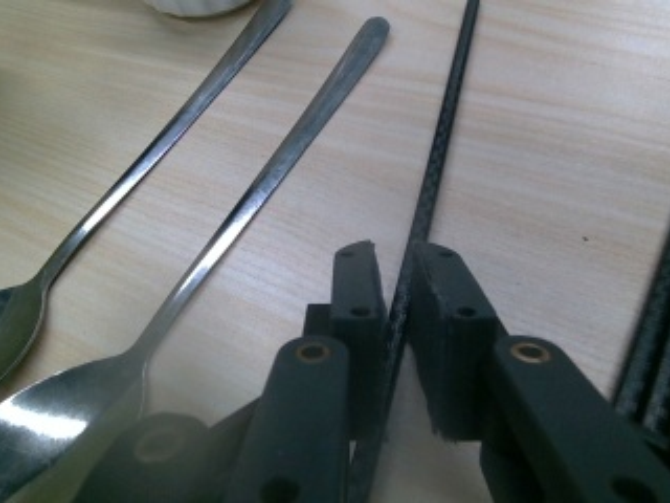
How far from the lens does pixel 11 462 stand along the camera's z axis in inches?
4.05

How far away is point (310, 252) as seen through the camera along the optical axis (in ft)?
0.42

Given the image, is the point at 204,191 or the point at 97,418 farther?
the point at 204,191

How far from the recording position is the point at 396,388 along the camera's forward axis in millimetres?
97

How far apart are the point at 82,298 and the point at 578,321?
133mm

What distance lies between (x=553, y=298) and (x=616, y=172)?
0.144 ft

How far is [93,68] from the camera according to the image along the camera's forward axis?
174 mm

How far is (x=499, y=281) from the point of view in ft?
0.38

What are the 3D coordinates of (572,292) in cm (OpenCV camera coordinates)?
(6.0, 1.0, 11.2)

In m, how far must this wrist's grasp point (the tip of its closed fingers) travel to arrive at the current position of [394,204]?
0.03

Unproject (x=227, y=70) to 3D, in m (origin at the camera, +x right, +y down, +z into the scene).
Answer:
(-0.038, -0.065, 0.164)

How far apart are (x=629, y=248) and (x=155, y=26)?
183 mm

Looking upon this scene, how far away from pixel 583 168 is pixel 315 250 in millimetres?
80

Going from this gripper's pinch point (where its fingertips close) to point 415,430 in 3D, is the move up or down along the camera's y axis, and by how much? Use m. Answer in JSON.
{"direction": "down", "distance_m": 0.035}

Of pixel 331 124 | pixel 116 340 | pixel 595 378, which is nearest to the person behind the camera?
pixel 595 378

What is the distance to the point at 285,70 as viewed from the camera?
0.16 m

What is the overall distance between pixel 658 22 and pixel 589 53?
28mm

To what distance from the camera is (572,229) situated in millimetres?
120

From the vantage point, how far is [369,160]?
0.14 meters

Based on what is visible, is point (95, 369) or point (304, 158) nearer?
point (95, 369)

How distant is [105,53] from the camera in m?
0.18

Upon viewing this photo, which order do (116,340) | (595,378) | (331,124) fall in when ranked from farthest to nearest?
(331,124) > (116,340) > (595,378)

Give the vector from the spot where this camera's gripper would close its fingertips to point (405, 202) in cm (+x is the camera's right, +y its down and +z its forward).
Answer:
(0.7, -2.0, 1.8)

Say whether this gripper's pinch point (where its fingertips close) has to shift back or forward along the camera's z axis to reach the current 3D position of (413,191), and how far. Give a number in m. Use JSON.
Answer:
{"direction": "forward", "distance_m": 0.019}

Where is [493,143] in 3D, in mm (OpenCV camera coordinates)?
(48, -32, 135)

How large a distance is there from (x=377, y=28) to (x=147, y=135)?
8.8cm

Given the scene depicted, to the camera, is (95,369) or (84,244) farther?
(84,244)
